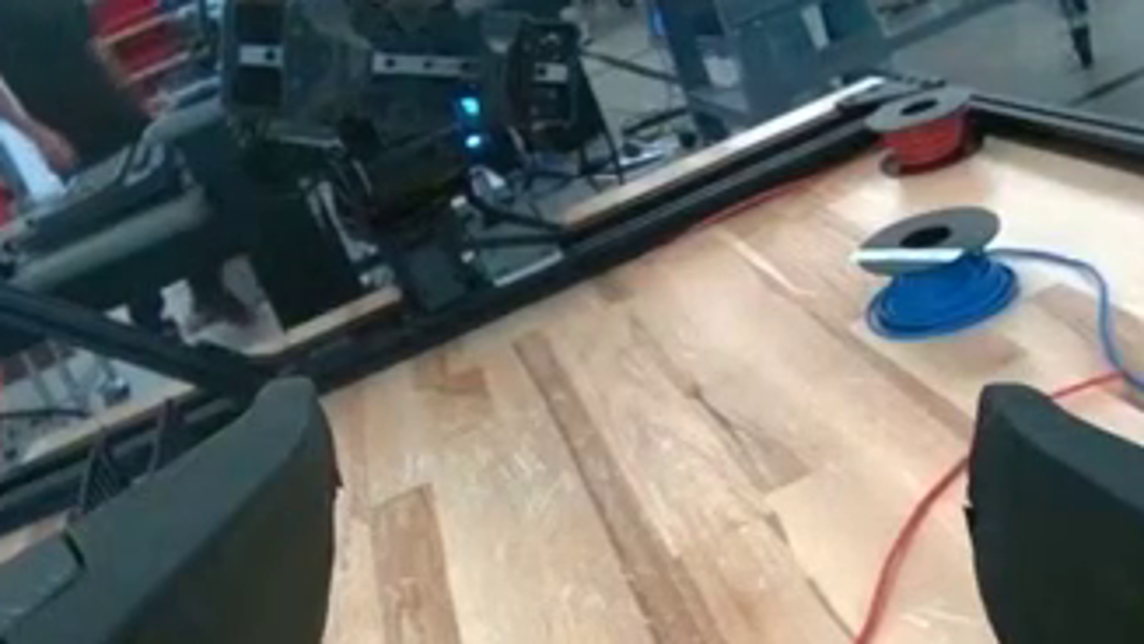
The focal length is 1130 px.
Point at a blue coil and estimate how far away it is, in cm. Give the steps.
Pixel: (932, 302)
Endpoints: (869, 323), (1016, 277)
Apparent span = sqrt((1016 - 869)^2 + (323 - 277)^2) = 154 px
Real span ≈ 6.7 cm
Depth = focal length * real span / apparent span = 1130 * 6.7 / 154 = 49.2 cm
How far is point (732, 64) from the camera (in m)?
2.673
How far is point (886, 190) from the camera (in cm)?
66.6
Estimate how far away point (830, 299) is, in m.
0.558
